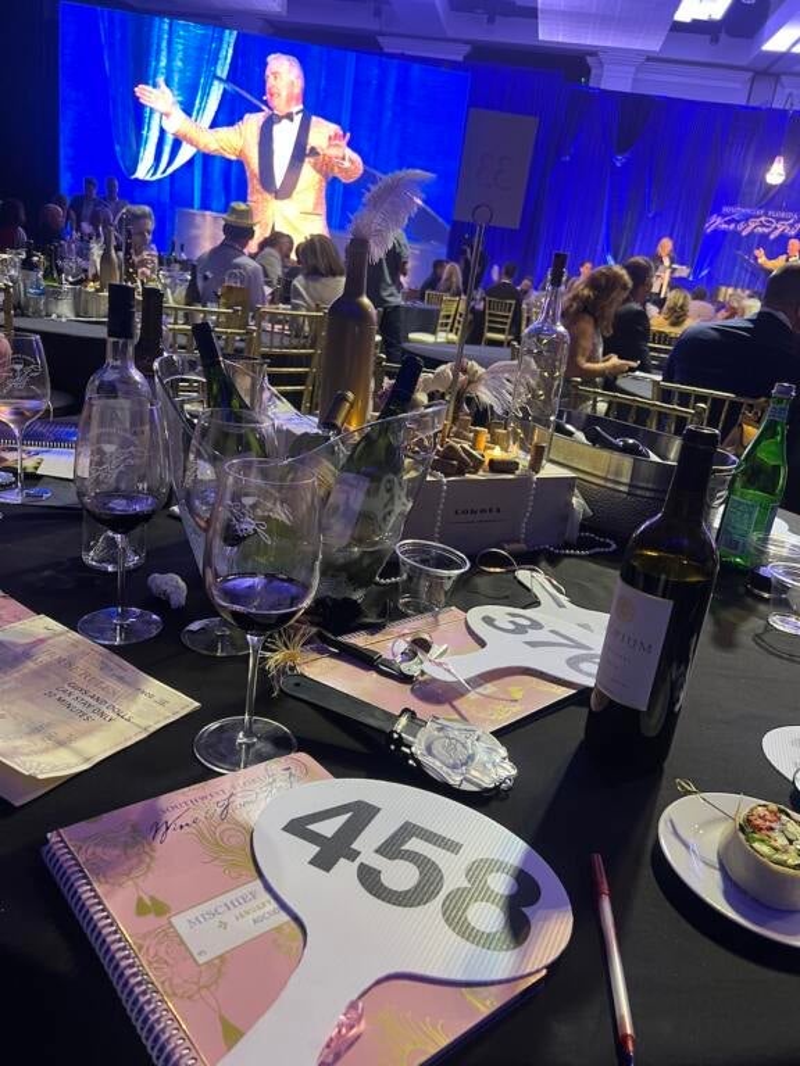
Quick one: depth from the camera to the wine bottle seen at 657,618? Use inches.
about 34.0 in
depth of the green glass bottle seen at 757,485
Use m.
about 1.583 m
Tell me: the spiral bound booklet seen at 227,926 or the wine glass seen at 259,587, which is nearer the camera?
the spiral bound booklet
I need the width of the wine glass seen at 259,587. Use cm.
about 8.6 cm
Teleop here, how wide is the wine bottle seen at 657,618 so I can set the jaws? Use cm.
about 7.2 cm
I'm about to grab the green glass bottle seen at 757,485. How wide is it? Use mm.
about 72 mm
